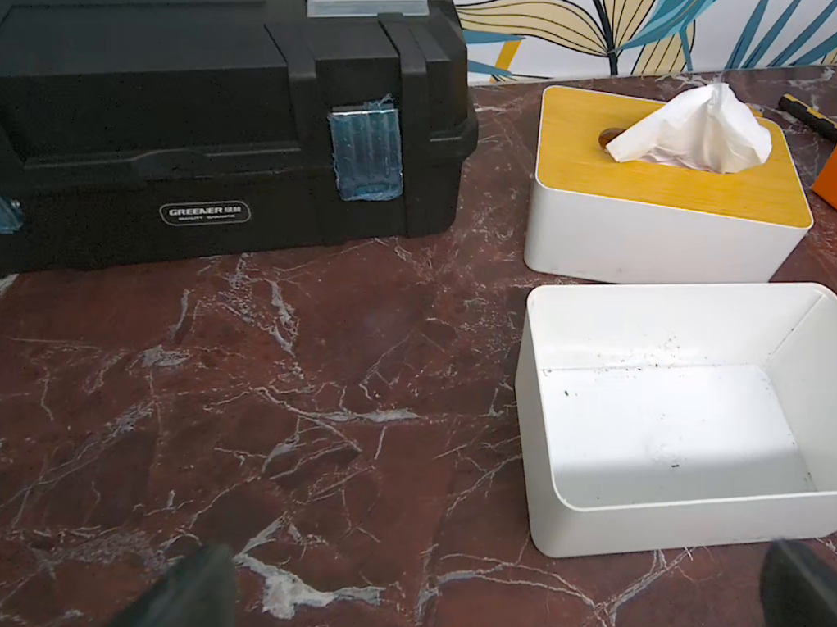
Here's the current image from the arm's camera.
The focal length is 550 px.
Operator: If I flick the toolbox near (68, 93) sideways toward whichever left-or-right border of the image is farthest, does it go right or left?
Robot: Right
Operator: Suppose a robot must pull the toolbox near (68, 93), not push it, so it ends up further off-centre in the image. Which side of the toolbox near (68, 93) should the gripper hold, left or right?
Robot: Left
